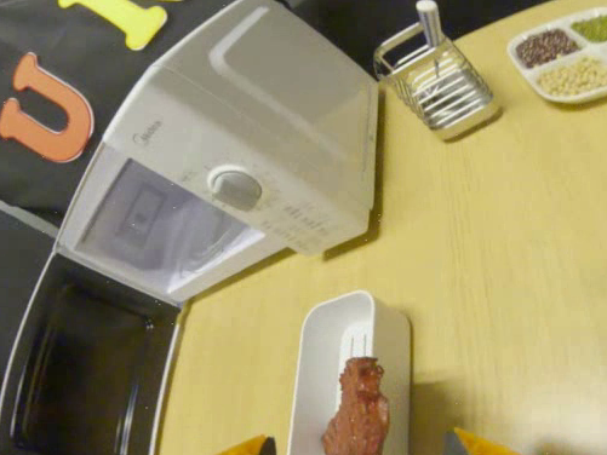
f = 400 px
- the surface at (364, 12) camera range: 21.8 inches
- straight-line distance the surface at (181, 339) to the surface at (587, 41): 27.3 inches
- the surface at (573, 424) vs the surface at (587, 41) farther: The surface at (587, 41)
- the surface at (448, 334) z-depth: 9.3 inches
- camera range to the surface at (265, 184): 11.8 inches
